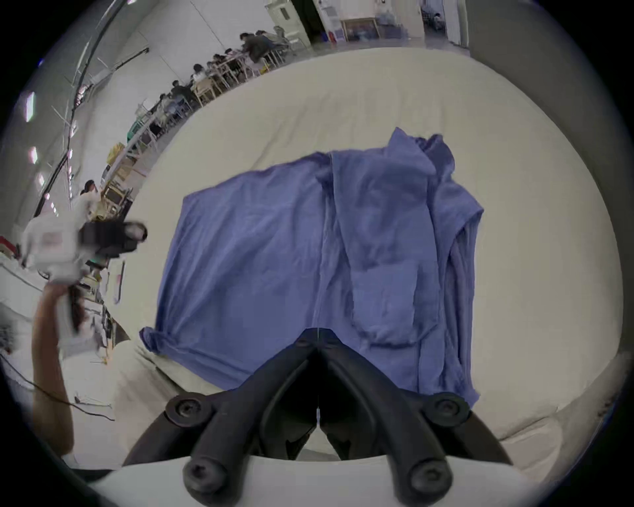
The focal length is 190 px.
Prompt: Give me the range from the camera to the point at (420, 354). [mm] Number only.
Response: 154

Prompt: Using depth, how far is the point at (304, 309) from the point at (349, 203) in mm? Number only.
Response: 137

Prompt: Would you say the point at (243, 139) or the point at (452, 144) is farther from the camera?
Response: point at (243, 139)

Prompt: Could you estimate how far the point at (206, 254) is from the camera in mm? Number only.
Response: 298

Prompt: Given 110 millimetres, is the point at (304, 309) nearer the camera than that? Return a boolean.
Response: False

Prompt: Along the viewing direction, how far away is the point at (349, 257) in mm? Number only.
Response: 208

Prompt: how far the point at (206, 254) from the point at (420, 354)
[mm] Number only.
Response: 350

